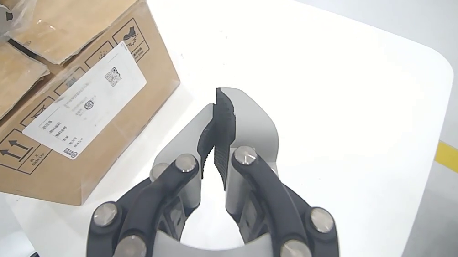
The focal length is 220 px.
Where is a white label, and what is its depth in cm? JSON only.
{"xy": [83, 110], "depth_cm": 23.7}
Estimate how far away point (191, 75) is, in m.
0.388
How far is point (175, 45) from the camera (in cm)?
42.9
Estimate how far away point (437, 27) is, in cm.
114.0
